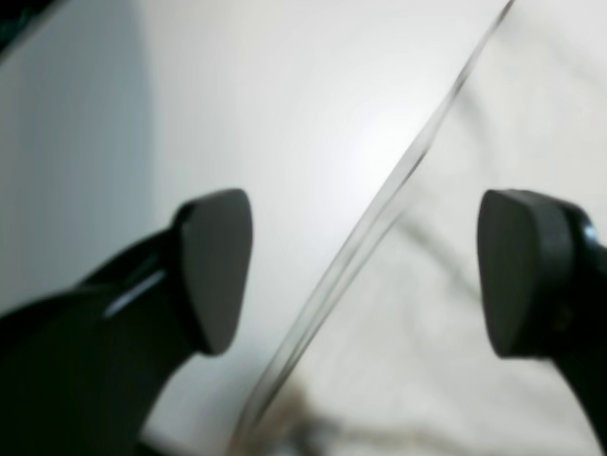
Pick the nearer of the surface at column 601, row 52 and the surface at column 69, row 187.
The surface at column 69, row 187 is closer to the camera.
Pick the nearer of the surface at column 570, row 272 and the bare white table seen at column 245, row 104.
The surface at column 570, row 272 is closer to the camera.
Pick the nearer of the surface at column 441, row 347 and the surface at column 356, row 44.
The surface at column 441, row 347 is closer to the camera.
I need to know: is the surface at column 141, row 28 over 10 cm from the camera? (yes/no)
yes
From this vantage point, how far off is the surface at column 248, row 108?
Close to 25.5 cm.
Q: distance between the surface at column 441, row 347 and the surface at column 601, row 52?
Just about 28.0 cm.
